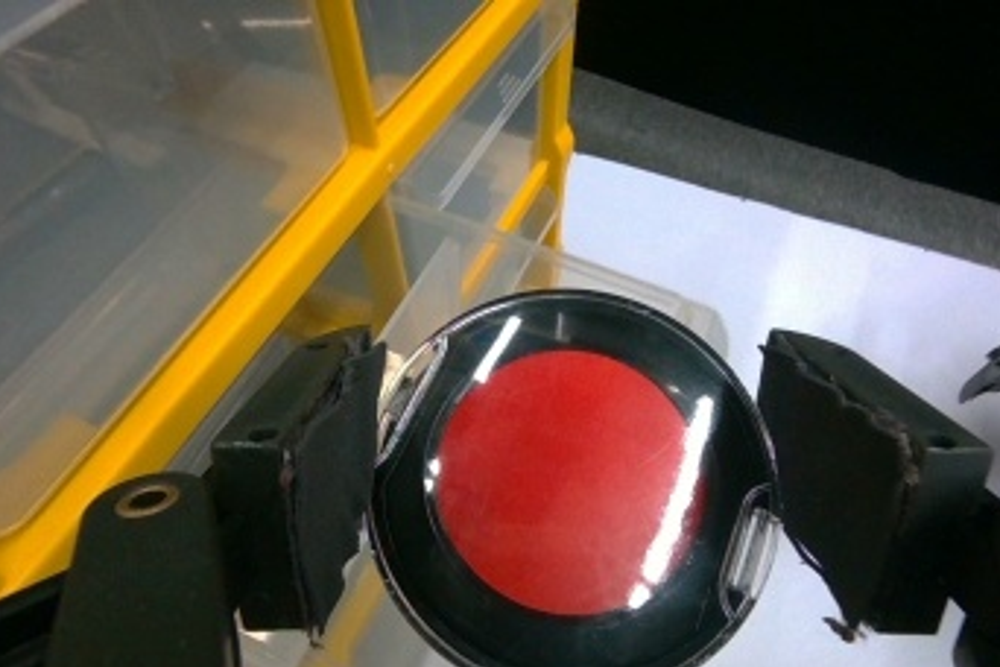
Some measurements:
Q1. how wide the round disc is, in cm? Tell me briefly.
A1. Maybe 3.0 cm.

Q2. The round disc is how far from the camera, in cm? Tell me briefly.
A2. About 8.0 cm.

